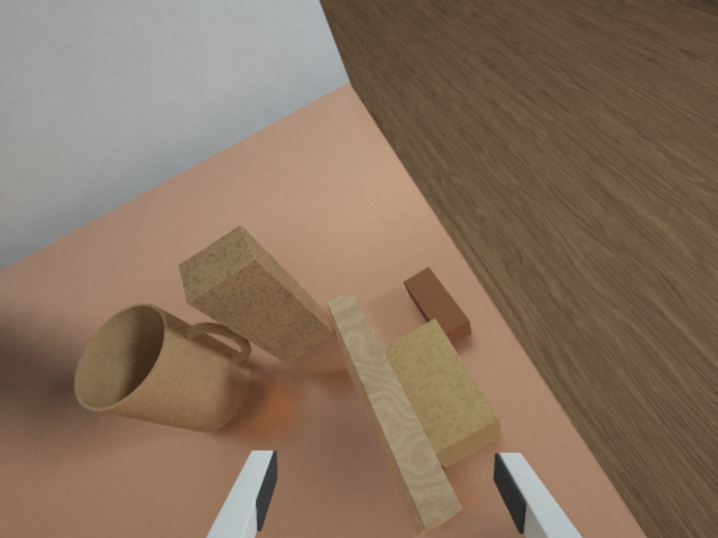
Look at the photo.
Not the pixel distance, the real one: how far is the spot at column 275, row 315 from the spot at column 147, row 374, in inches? 7.0 inches
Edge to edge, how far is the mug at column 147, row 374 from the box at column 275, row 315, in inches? 0.5 inches
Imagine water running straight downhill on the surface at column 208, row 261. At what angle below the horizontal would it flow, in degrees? 0°
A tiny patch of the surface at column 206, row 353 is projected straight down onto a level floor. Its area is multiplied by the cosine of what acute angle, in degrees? 89°
